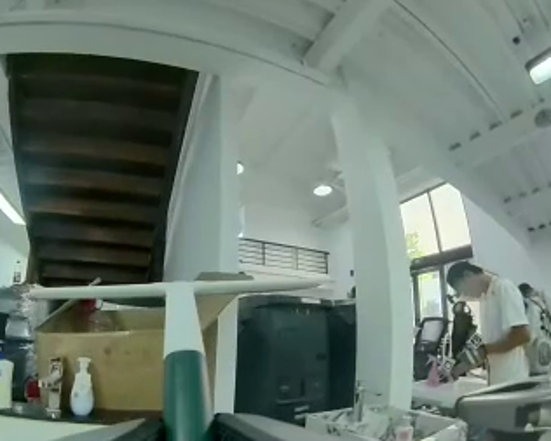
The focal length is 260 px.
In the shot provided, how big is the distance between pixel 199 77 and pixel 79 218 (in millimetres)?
1530

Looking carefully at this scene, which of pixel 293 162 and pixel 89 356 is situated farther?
pixel 293 162

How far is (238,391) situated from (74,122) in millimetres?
2054

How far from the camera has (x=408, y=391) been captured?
1.241m

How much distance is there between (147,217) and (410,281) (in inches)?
78.53

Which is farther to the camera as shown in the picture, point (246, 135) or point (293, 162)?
point (293, 162)

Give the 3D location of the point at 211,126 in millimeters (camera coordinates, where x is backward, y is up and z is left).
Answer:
(-1621, 590, 360)

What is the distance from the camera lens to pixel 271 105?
14.921 ft

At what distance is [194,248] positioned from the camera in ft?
5.226

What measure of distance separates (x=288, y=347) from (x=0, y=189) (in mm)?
3206

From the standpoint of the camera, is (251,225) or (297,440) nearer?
(297,440)

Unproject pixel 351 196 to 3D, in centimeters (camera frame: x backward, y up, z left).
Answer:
(-175.8, 15.7, -47.1)

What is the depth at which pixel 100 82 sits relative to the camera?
1450 mm

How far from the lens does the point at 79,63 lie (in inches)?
54.40

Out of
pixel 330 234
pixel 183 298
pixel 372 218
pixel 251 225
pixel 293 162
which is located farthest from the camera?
pixel 330 234

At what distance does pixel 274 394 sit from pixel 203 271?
0.739 metres

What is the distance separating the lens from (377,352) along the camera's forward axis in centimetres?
131.1

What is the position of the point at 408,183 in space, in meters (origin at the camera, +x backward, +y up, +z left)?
(-6.393, 0.913, -3.077)

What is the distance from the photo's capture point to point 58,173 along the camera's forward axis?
1630mm

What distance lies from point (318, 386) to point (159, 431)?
1.483 meters

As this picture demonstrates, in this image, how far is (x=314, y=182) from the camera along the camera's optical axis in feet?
22.120

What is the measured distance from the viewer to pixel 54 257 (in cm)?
187.7

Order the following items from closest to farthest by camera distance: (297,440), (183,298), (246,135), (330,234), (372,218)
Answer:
(297,440), (183,298), (372,218), (246,135), (330,234)
